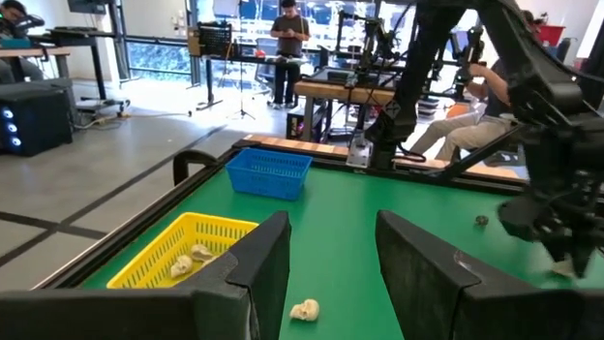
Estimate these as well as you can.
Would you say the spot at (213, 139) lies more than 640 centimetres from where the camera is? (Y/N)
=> N
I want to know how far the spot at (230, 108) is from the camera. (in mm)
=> 4128
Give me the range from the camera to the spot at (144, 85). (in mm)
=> 4457
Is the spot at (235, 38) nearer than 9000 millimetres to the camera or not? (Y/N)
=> Y
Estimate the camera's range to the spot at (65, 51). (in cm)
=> 293.4
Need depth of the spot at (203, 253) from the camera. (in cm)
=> 42.0
